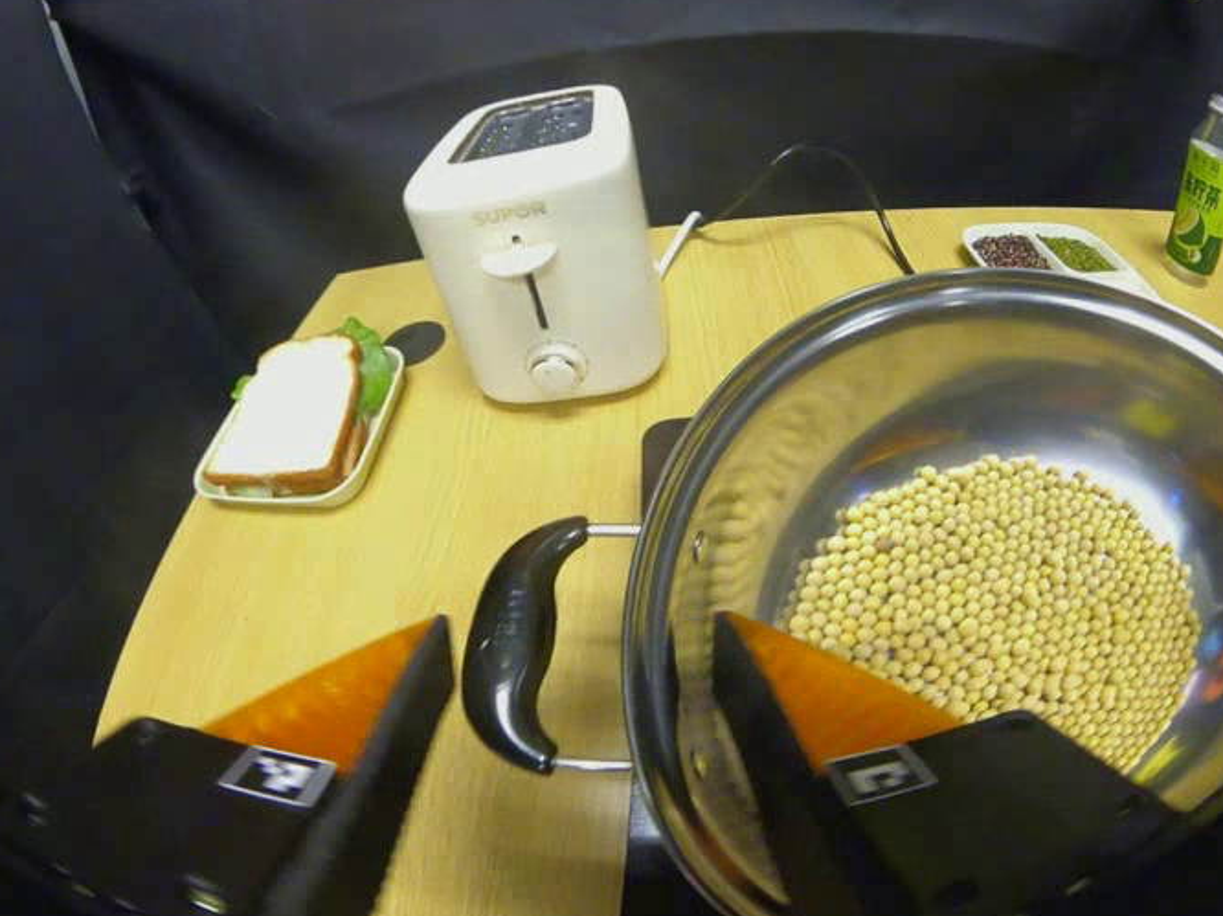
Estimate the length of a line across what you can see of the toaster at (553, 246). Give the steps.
Actual size ≈ 11.0 cm
Edge pixels: (432, 271), (646, 228)
Size in the image = √((646 − 432)² + (271 − 228)²) = 218 px
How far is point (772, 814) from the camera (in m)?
0.072
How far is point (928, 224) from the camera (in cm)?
45.2
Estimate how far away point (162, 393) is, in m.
0.543
